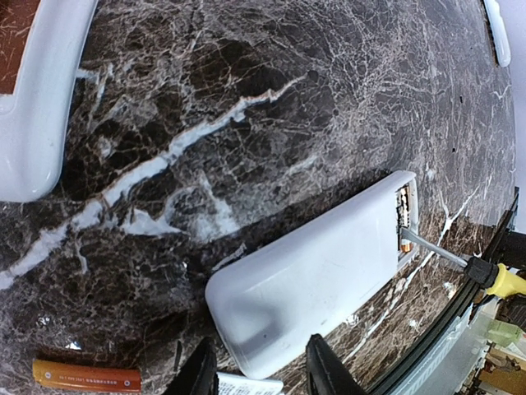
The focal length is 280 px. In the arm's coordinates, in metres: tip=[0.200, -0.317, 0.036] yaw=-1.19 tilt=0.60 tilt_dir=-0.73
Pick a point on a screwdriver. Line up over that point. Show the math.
Screwdriver: pixel (496, 279)
Going straight down, the gripper lands at: (256, 342)
Offset right in the image ≈ 0.121 m
Offset up in the image ≈ 0.003 m
Image right, in the arm's axes = (cos(yaw), sin(yaw)) = (cos(-1.19), sin(-1.19)) = (0.372, -0.928)
Image up, in the arm's axes = (-sin(yaw), cos(yaw)) = (0.928, 0.372)
Move = offset right · image right + offset up · image up = 0.121 · (0.372, -0.928) + 0.003 · (0.928, 0.372) = (0.048, -0.111) m
Target = tip + move = (0.200, -0.317) + (0.048, -0.111) = (0.248, -0.428) m
Length of the move = √(0.048² + (-0.111)²) = 0.121 m
Already lined up (within 0.02 m)? 0.121 ≥ 0.02, so no
